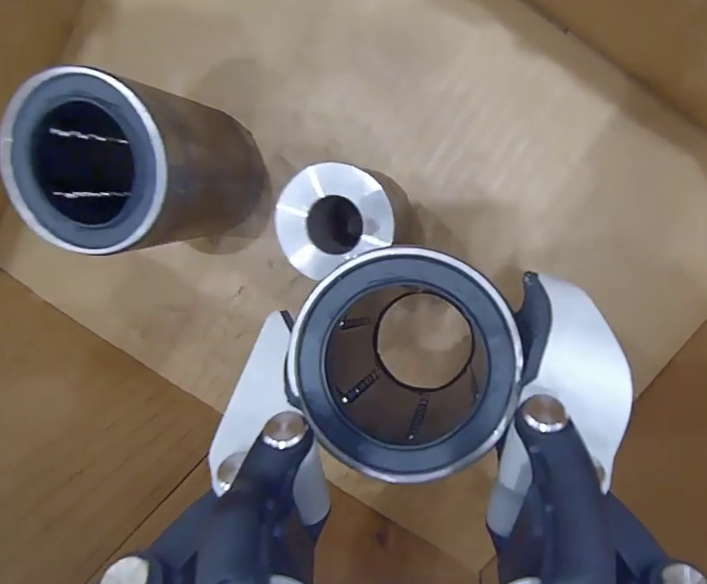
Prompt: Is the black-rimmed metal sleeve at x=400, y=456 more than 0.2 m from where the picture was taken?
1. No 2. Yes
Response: 1

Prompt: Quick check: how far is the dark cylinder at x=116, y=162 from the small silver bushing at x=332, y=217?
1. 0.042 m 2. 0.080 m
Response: 2

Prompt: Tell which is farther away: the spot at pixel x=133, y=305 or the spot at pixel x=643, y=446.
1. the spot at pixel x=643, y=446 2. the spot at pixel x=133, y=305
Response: 2

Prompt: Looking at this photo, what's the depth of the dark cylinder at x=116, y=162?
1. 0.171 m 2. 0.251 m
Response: 1

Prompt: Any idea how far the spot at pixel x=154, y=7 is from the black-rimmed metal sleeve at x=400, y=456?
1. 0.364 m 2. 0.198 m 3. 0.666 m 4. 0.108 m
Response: 2

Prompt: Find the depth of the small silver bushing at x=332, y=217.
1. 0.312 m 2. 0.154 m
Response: 2

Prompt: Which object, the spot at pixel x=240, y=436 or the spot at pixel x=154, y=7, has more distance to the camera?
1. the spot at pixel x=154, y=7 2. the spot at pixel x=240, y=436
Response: 1

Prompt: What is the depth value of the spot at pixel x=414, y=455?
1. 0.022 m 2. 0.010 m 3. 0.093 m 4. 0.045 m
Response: 3

